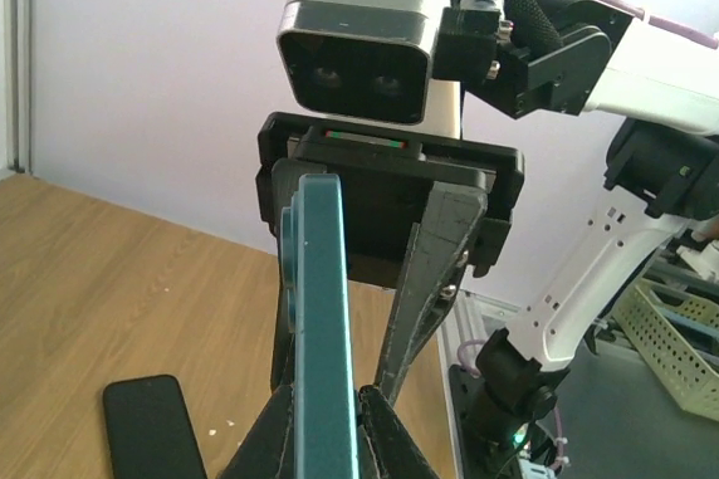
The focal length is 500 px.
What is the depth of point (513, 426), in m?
0.555
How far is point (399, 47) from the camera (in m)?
0.127
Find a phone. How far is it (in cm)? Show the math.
Location: (159, 472)
Opposite edges: (110, 458), (196, 445)
Span in pixels = sqrt((196 - 110)^2 + (458 - 445)^2) = 87 px
Actual span ≈ 7.6 cm
Depth = focal length * actual span / span in pixels = 500 * 7.6 / 87 = 43.7 cm
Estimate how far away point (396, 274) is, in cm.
21.1
